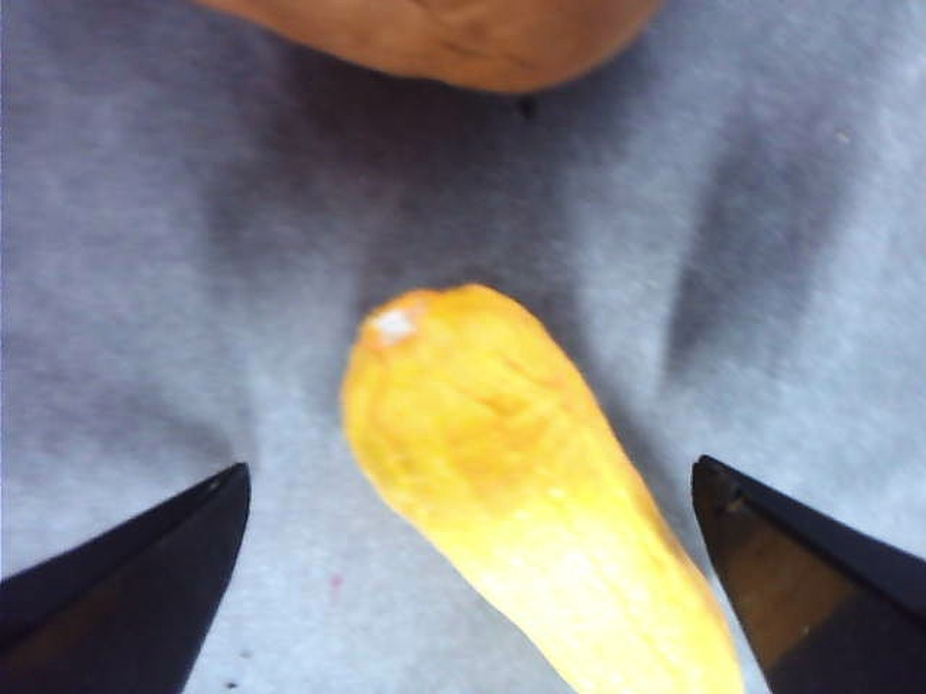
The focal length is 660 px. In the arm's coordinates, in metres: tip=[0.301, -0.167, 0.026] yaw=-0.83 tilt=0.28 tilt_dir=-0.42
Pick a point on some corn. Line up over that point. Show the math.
Corn: pixel (521, 490)
Where the gripper would land: (473, 481)
Error right in the picture ≈ 0.001 m
Error up in the picture ≈ 0.011 m
Picture right, in the arm's axes = (cos(yaw), sin(yaw)) = (cos(-0.83), sin(-0.83)) = (0.675, -0.738)
Picture up, in the arm's axes = (-sin(yaw), cos(yaw)) = (0.738, 0.675)
Move = error right * picture right + error up * picture up = 0.001 * (0.675, -0.738) + 0.011 * (0.738, 0.675) = (0.009, 0.007) m
New position = tip + move = (0.301, -0.167) + (0.009, 0.007) = (0.310, -0.160) m
Distance to move = sqrt(0.009^2 + 0.007^2) = 0.011 m
Lined up before the move (within 0.02 m)? 0.011 < 0.02, so yes
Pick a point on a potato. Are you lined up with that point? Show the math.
Potato: pixel (449, 36)
Where the gripper would land: (473, 481)
Error right in the picture ≈ -0.010 m
Error up in the picture ≈ 0.077 m
Picture right, in the arm's axes = (cos(yaw), sin(yaw)) = (cos(-0.83), sin(-0.83)) = (0.675, -0.738)
Picture up, in the arm's axes = (-sin(yaw), cos(yaw)) = (0.738, 0.675)
Move = error right * picture right + error up * picture up = -0.010 * (0.675, -0.738) + 0.077 * (0.738, 0.675) = (0.050, 0.059) m
New position = tip + move = (0.301, -0.167) + (0.050, 0.059) = (0.351, -0.108) m
Distance to move = sqrt(0.050^2 + 0.059^2) = 0.077 m
Lined up (within 0.02 m)? 0.077 >= 0.02, so no
